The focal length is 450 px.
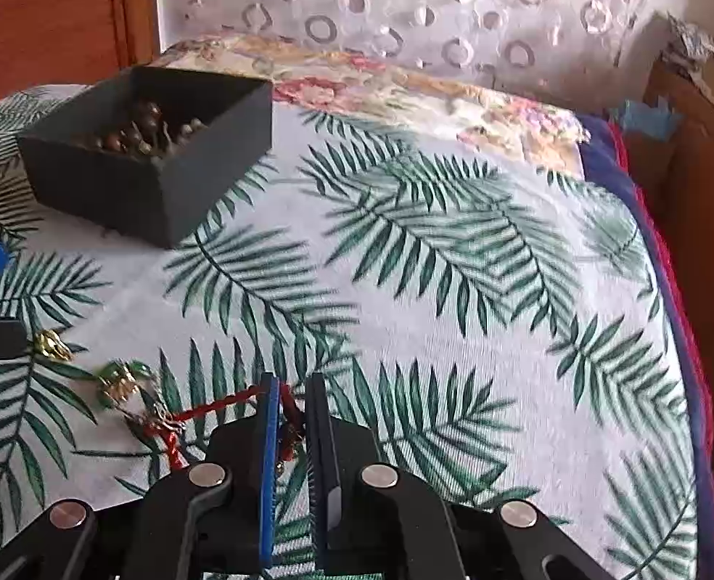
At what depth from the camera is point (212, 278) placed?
221 mm

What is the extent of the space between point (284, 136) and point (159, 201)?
15.7cm

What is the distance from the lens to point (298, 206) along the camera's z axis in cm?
27.2

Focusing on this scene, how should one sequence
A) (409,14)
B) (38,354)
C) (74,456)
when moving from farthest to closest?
(409,14) > (38,354) > (74,456)

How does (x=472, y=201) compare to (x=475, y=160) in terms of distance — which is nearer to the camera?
(x=472, y=201)

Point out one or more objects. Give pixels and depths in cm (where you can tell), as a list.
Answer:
- pendant (122, 378): 16.5 cm
- cord (286, 427)
- leaf-print cloth (439, 252): 25.7 cm

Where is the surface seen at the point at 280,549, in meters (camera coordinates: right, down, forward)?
(-0.024, 0.092, 0.137)

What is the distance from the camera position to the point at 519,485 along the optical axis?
0.538 feet

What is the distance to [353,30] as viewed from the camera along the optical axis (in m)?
1.857

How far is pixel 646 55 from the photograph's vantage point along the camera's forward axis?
1538 mm

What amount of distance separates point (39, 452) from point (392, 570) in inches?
6.20

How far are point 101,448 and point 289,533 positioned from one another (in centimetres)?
8.2

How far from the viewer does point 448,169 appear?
0.327 meters

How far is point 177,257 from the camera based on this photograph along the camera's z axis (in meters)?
0.230

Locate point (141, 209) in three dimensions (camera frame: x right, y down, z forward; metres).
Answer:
(-0.114, -0.043, 0.216)

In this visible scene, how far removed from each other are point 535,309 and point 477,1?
1948mm

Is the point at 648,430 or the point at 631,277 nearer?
the point at 648,430

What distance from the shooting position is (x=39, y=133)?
225 millimetres
